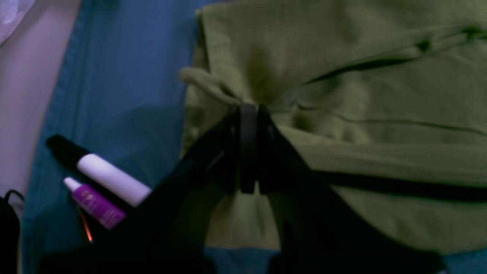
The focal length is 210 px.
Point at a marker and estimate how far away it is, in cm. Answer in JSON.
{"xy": [102, 172], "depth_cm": 16.4}
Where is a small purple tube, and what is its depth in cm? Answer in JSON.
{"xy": [95, 201], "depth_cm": 16.0}
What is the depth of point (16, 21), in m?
0.240
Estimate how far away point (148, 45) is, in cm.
19.2
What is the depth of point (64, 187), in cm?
17.9
